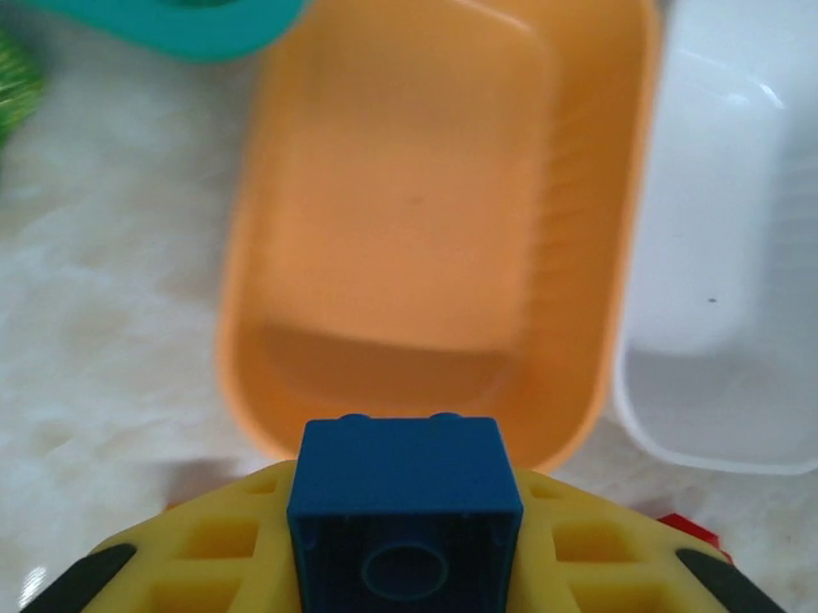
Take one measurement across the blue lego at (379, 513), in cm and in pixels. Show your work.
Real span ~ 2.9 cm
Endpoints: (288, 513), (522, 513)
Span in pixels = 522 - 288 = 234 px
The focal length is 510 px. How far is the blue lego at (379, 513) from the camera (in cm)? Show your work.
Distance from the camera = focal length * real span / span in pixels = 510 * 2.9 / 234 = 6.3 cm
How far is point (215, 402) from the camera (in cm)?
23.7
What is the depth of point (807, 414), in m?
0.276
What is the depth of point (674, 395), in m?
0.307
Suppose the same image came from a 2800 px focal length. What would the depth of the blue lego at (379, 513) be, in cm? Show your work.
Distance from the camera = focal length * real span / span in pixels = 2800 * 2.9 / 234 = 34.7 cm
